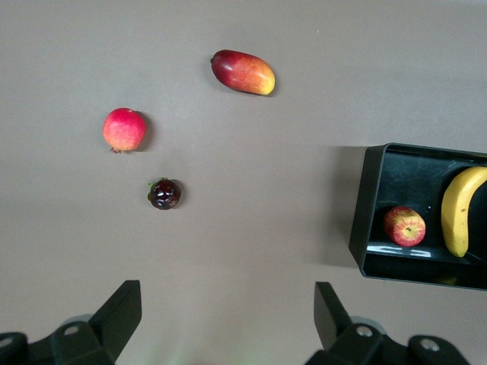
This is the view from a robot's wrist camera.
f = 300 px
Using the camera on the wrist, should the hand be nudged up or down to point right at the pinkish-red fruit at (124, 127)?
Up.
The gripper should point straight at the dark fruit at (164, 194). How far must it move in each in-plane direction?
14.6 cm to the left; 1.1 cm up.
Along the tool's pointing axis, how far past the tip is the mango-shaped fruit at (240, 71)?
37.1 cm.
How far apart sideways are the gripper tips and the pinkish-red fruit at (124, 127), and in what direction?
20.7 cm to the left.
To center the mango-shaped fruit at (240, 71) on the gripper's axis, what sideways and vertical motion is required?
0.1 cm to the right; 23.0 cm up.
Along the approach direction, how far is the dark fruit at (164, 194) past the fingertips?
40.2 cm.
